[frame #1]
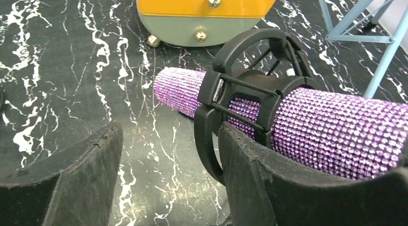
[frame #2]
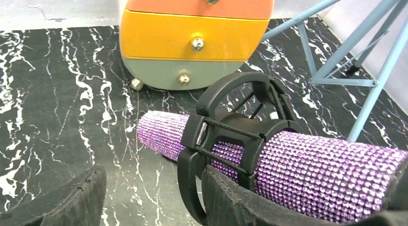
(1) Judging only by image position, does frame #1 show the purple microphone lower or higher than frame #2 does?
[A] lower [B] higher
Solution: B
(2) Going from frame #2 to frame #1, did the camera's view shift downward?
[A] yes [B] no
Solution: A
